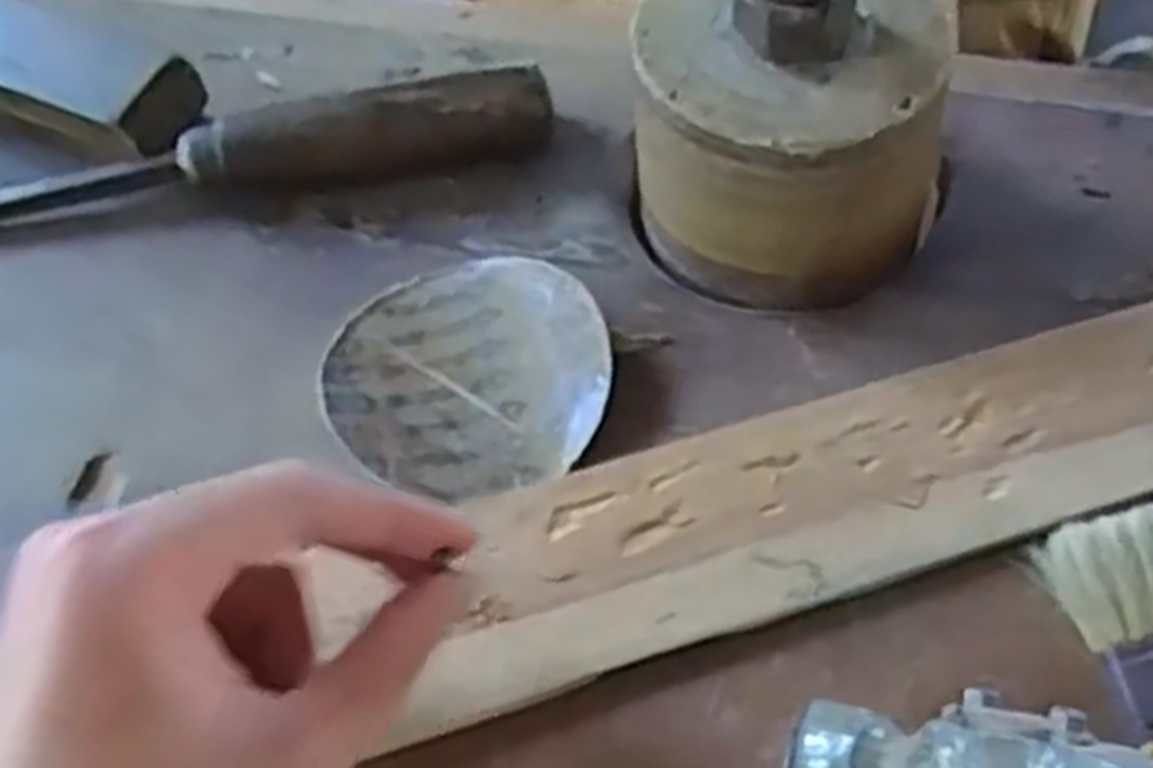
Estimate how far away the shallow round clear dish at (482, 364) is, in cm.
41.2
